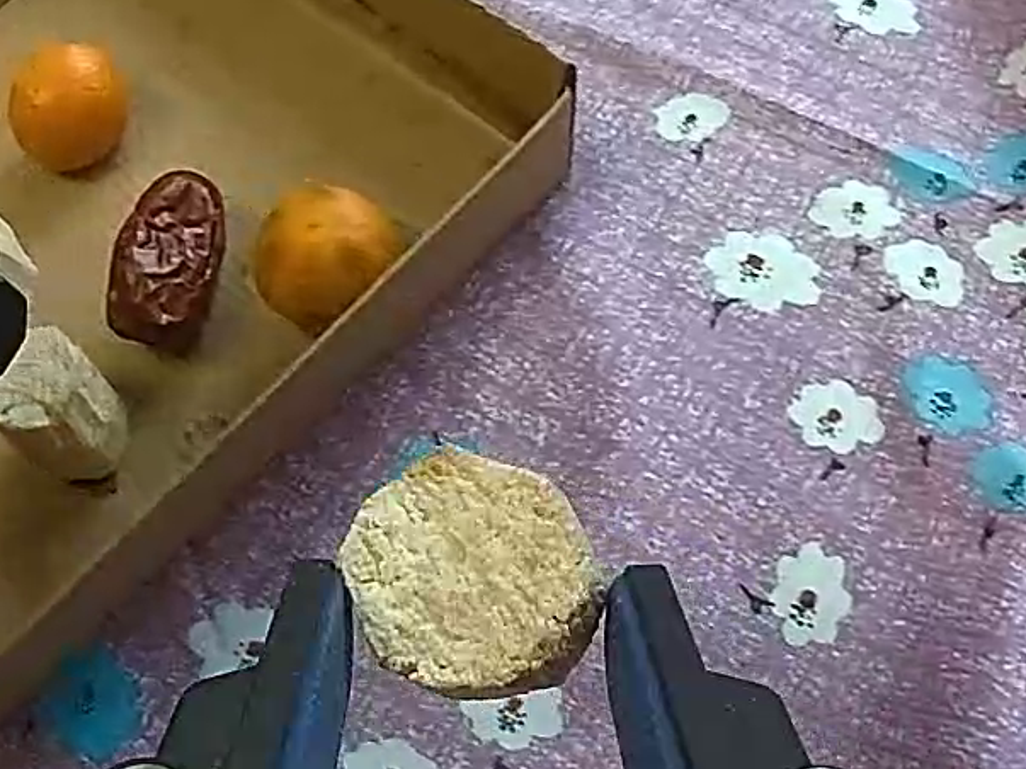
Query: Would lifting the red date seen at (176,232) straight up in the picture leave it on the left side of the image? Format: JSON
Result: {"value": "yes"}
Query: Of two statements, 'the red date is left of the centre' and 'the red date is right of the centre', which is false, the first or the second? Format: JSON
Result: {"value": "the second"}
